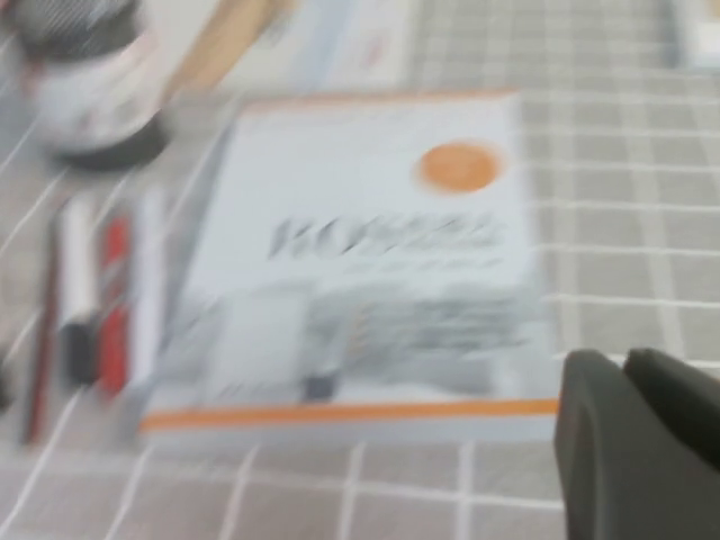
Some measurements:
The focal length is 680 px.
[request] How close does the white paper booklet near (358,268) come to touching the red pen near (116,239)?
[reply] 0.022 meters
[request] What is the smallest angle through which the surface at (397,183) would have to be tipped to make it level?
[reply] 0°
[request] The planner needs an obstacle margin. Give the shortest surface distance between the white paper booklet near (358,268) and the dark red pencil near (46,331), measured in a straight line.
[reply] 0.057 meters
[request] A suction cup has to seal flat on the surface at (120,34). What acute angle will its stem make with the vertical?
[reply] 85°
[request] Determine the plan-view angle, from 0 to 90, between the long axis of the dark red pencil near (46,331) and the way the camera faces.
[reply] 9°
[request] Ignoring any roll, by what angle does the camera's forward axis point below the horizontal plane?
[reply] 44°
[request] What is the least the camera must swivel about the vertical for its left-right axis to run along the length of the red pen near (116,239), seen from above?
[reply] 76°
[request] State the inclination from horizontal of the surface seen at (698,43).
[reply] 5°
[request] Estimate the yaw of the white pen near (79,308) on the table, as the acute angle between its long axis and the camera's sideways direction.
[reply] 74°
